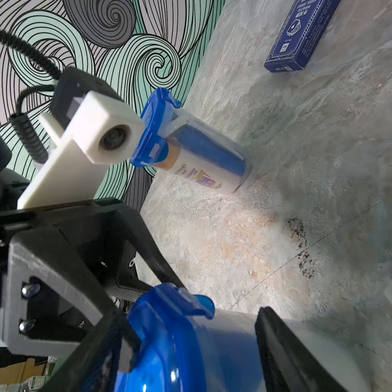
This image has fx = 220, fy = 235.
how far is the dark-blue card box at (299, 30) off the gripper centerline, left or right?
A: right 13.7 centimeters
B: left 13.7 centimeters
A
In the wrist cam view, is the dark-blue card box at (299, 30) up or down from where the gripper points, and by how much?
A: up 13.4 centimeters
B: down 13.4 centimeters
A
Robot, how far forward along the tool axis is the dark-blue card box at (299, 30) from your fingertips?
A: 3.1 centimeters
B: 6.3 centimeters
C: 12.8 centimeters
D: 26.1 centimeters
D
